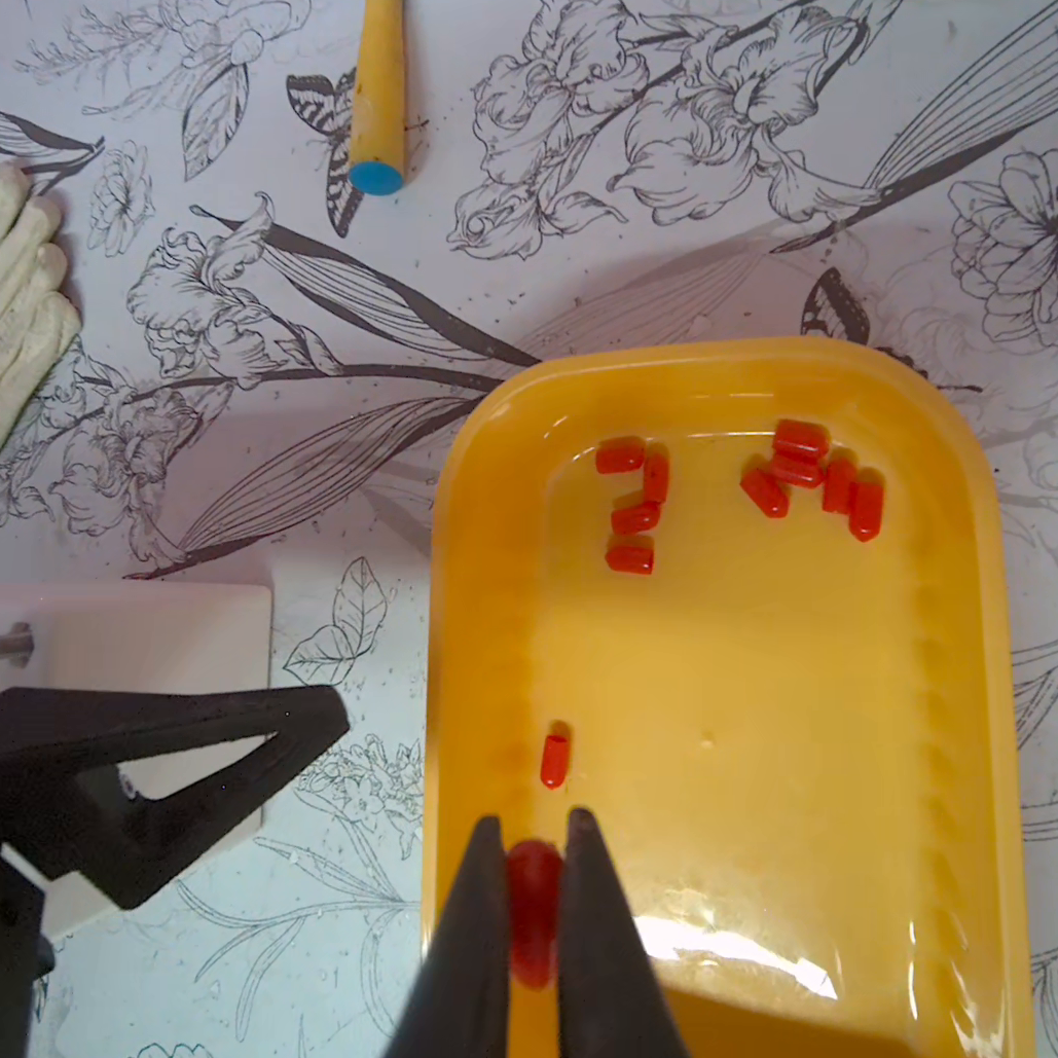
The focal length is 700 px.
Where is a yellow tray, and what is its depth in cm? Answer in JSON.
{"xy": [777, 688], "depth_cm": 25.1}
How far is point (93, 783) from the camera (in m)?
0.168
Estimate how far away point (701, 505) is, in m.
0.266
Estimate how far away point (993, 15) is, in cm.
25.0
